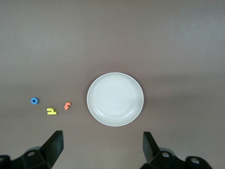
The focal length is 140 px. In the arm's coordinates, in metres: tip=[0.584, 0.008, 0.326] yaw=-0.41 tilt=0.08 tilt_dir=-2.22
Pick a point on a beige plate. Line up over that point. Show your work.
Beige plate: pixel (115, 99)
Where the gripper would land: (111, 84)
Gap right in the image ≈ 0.015 m
Gap up in the image ≈ -0.058 m
Image right, in the arm's axes = (cos(yaw), sin(yaw)) = (cos(-0.41), sin(-0.41)) = (0.917, -0.399)
Image up, in the arm's axes = (-sin(yaw), cos(yaw)) = (0.399, 0.917)
Move = gap right × image right + gap up × image up = 0.015 × (0.917, -0.399) + (-0.058) × (0.399, 0.917) = (-0.009, -0.059) m
Target = tip + move = (0.584, 0.008) + (-0.009, -0.059) = (0.575, -0.051) m
Length of the move = √((-0.009)² + (-0.059)²) = 0.060 m
Lined up to begin with (within 0.02 m)? 0.060 ≥ 0.02, so no
